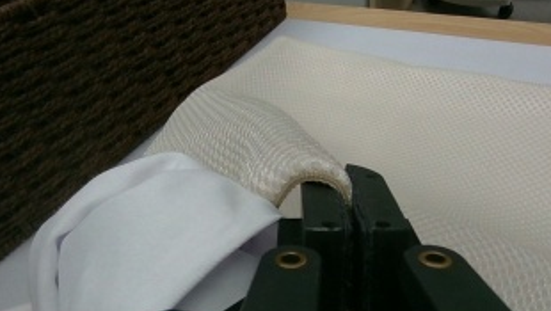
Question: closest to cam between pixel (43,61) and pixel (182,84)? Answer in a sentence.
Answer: Of pixel (43,61) and pixel (182,84), nearest the camera position is pixel (43,61).

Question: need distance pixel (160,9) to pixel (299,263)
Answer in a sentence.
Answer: From pixel (160,9) to pixel (299,263) it is 27.8cm.

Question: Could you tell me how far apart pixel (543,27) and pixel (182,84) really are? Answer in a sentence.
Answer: As the crow flies, pixel (543,27) to pixel (182,84) is 36.6cm.

